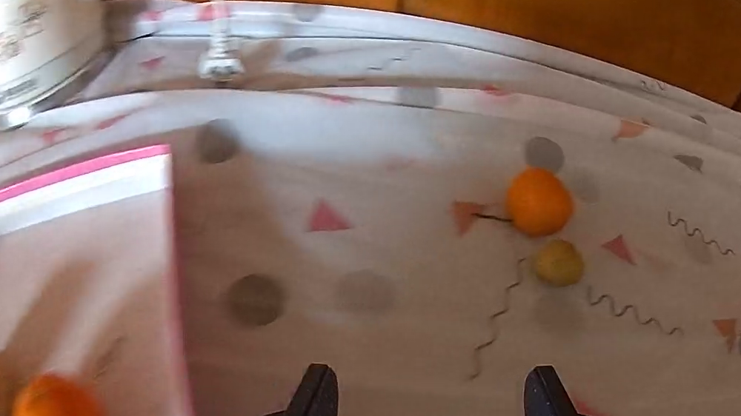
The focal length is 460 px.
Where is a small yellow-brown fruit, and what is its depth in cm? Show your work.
Pixel: (558, 262)
Edge pixels: (533, 262), (583, 262)
Span in the image = 583 - 533 = 50 px
True span: about 2.7 cm
Distance = focal length * true span / span in the image = 460 * 2.7 / 50 = 24.8 cm
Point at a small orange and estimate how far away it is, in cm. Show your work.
Pixel: (537, 198)
Edge pixels: (513, 179), (561, 227)
Span in the image = sqrt((561 - 513)^2 + (227 - 179)^2) = 68 px
True span: about 3.8 cm
Distance = focal length * true span / span in the image = 460 * 3.8 / 68 = 25.7 cm
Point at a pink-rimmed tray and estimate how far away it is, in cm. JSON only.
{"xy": [55, 272], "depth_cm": 18.4}
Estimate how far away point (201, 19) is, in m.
0.34
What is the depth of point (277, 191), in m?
0.25
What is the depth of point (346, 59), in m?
0.34
